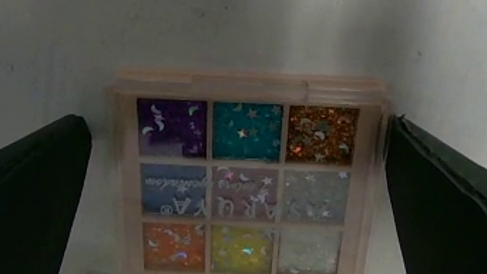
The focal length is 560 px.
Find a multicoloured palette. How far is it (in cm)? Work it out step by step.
Location: (245, 191)
Opposite edges: (122, 184), (369, 189)
Apparent span = √((369 - 122)² + (189 - 184)²) = 247 px
True span ≈ 6.8 cm
Depth = focal length × true span / apparent span = 560 × 6.8 / 247 = 15.4 cm
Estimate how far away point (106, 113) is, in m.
0.15
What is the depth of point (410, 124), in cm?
13.6
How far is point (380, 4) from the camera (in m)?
0.13
